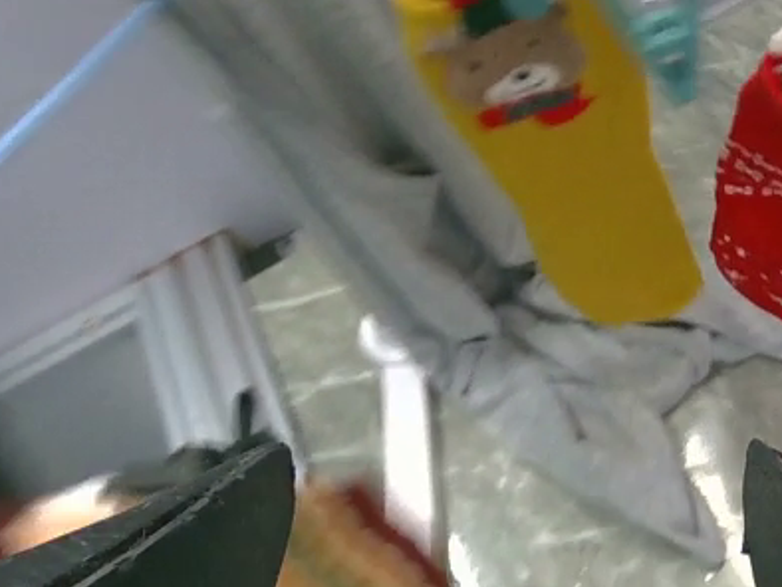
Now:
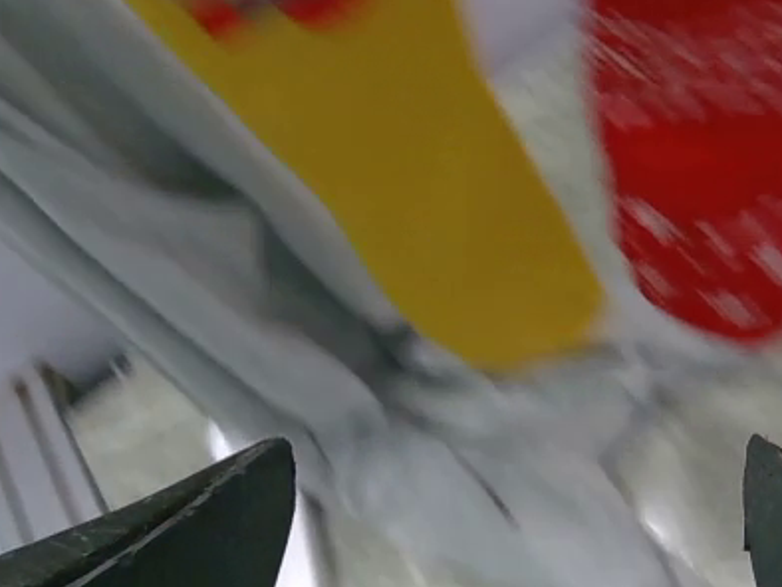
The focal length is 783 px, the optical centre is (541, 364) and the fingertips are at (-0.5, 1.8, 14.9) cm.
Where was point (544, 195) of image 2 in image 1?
[676, 220]
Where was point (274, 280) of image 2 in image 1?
[438, 224]
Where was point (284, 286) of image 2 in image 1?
[443, 227]
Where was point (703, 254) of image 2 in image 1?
[772, 277]
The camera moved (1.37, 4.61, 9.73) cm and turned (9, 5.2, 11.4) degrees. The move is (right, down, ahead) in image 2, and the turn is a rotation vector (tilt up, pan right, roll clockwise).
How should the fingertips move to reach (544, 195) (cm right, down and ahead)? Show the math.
In image 1: (676, 220)
Lens distortion: small
Corrected for the turn = (676, 220) rotated by (-9, -5.2, -11.4) degrees = (584, 329)
Disparity in y = 329 - 195 = 134 px
Pixels from centre = 329 - 364 = -35 px
Depth = (focal length * move down - pixels from centre * move ahead) / disparity = (783 * 4.61 - (-35) * 9.73) / 134 = (3609.63 - (-340.55)) / 134 = 3950.18 / 134 = 29.5 cm
Right of the camera = (x - centre x) * depth / focal length = (544 - 541) * 29.5 / 783 = 0.1 cm
Down from the camera = (y - centre y) * depth / focal length = (195 - 364) * 29.5 / 783 = -6.4 cm
From the fingertips = (right, down, depth) - fingertips = (0.1, -6.4, 29.5) - (-0.5, 1.8, 14.9) = (0.6, -8.2, 14.6) cm
Between the fingers? no
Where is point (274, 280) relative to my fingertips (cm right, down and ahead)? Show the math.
In image 1: (438, 224)
Lens distortion: small
Corrected for the turn = (438, 224) rotated by (-9, -5.2, -11.4) degrees = (353, 377)
Disparity in y = 377 - 280 = 97 px
Pixels from centre = 377 - 364 = 13 px
Depth = (focal length * move down - pixels from centre * move ahead) / disparity = (783 * 4.61 - 13 * 9.73) / 97 = (3609.63 - 126.49) / 97 = 3483.14 / 97 = 35.9 cm
Right of the camera = (x - centre x) * depth / focal length = (274 - 541) * 35.9 / 783 = -12.2 cm
Down from the camera = (y - centre y) * depth / focal length = (280 - 364) * 35.9 / 783 = -3.9 cm
From the fingertips = (right, down, depth) - fingertips = (-12.2, -3.9, 35.9) - (-0.5, 1.8, 14.9) = (-11.7, -5.7, 21.0) cm
Between the fingers? no
